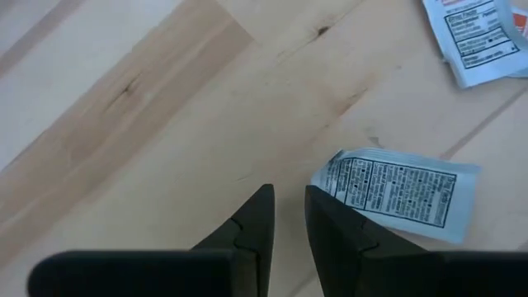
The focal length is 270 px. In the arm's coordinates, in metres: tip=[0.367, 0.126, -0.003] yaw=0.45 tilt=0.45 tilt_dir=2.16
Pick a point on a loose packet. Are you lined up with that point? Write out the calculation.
Loose packet: at (396, 192)
Where the gripper would land: (290, 193)
Gap right in the image: about 0.044 m
Gap up in the image: about 0.001 m
Image right, in the arm's axes = (cos(yaw), sin(yaw)) = (cos(0.45), sin(0.45)) = (0.900, 0.435)
Image up, in the arm's axes = (-sin(yaw), cos(yaw)) = (-0.435, 0.900)
Move = gap right * image right + gap up * image up = 0.044 * (0.900, 0.435) + 0.001 * (-0.435, 0.900) = (0.039, 0.020) m
Goal = tip + move = (0.367, 0.126) + (0.039, 0.020) = (0.406, 0.146) m
Length of the move = sqrt(0.039^2 + 0.020^2) = 0.044 m
Lined up (within 0.02 m)? 0.044 >= 0.02, so no
